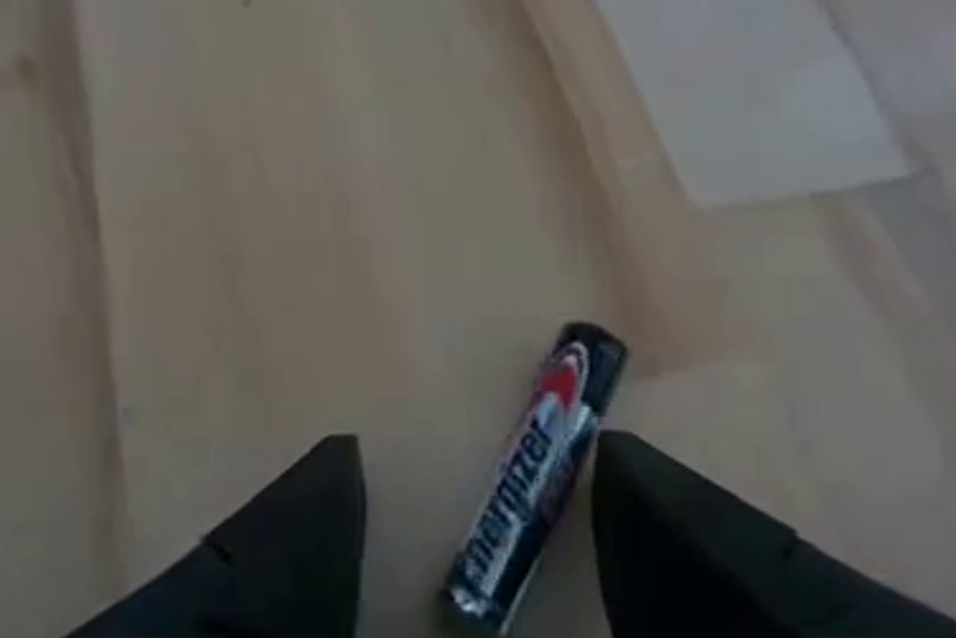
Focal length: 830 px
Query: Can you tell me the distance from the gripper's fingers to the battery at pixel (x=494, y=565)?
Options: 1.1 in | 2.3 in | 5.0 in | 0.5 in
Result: 0.5 in
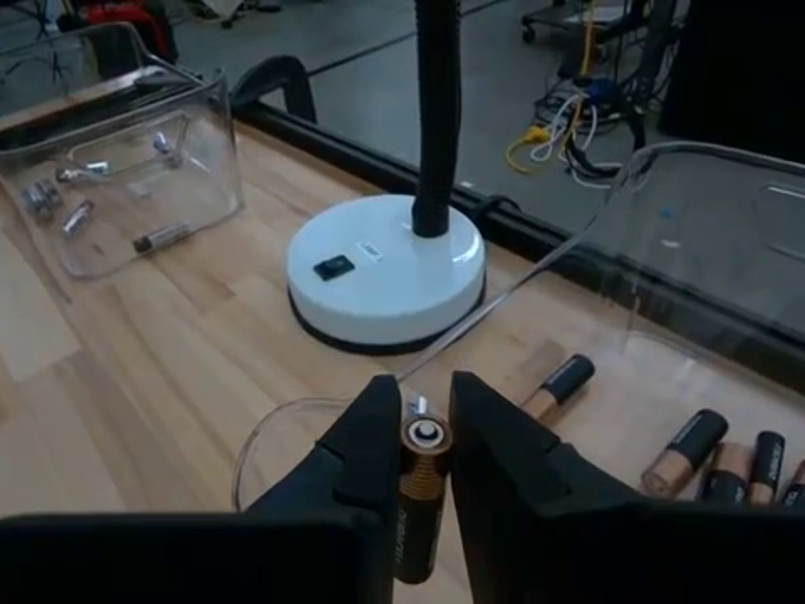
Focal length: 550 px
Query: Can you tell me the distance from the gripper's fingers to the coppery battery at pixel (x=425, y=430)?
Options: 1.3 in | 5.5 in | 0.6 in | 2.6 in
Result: 0.6 in
